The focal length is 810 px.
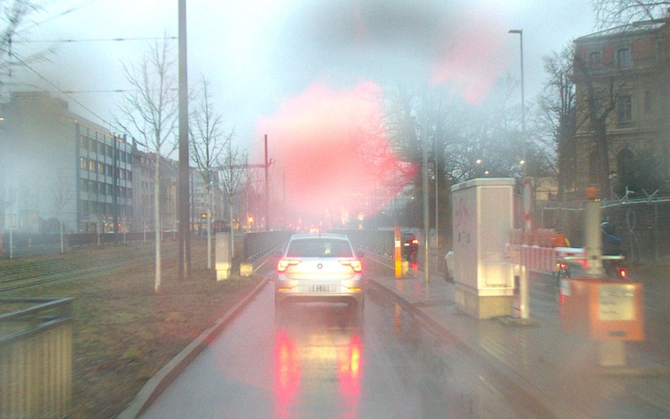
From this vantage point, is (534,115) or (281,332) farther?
(281,332)

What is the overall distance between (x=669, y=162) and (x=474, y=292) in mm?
9303

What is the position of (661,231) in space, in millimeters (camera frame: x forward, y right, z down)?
(4348, 1771, 112)

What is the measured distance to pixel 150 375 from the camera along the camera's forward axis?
777 centimetres

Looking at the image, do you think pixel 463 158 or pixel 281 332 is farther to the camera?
pixel 281 332

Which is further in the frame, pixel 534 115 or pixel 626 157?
pixel 534 115

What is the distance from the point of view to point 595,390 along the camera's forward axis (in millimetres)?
7216

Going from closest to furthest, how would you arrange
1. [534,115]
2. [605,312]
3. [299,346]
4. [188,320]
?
[605,312]
[534,115]
[188,320]
[299,346]

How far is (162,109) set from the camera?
19.3 meters

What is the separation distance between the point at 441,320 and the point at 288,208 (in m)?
3.36

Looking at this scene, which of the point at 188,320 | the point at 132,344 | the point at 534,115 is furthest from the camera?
the point at 188,320

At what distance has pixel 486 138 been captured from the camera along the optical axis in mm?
12829

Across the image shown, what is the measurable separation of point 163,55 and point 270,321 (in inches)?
320

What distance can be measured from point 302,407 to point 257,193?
45.6 metres

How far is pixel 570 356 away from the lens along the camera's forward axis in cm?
833

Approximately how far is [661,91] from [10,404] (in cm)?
405

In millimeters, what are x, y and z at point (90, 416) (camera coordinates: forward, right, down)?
(6269, -1889, 1523)

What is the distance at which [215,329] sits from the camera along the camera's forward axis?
11.8 meters

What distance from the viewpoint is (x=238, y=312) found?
1408cm

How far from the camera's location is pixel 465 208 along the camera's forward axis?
45.8ft

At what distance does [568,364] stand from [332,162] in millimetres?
7203

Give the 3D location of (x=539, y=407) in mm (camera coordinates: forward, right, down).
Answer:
(6759, 1721, 1595)

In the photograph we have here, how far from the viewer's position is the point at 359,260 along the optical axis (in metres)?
14.4
